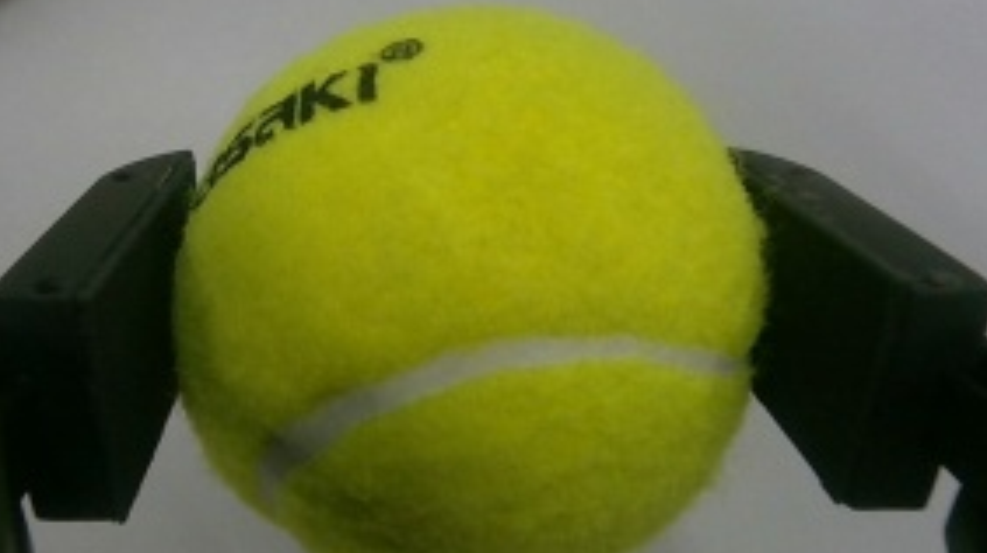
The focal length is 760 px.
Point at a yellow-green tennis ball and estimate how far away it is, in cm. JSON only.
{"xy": [474, 278], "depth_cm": 6.8}
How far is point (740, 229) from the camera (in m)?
0.079
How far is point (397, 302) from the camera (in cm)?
6.8
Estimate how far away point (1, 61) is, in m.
0.204
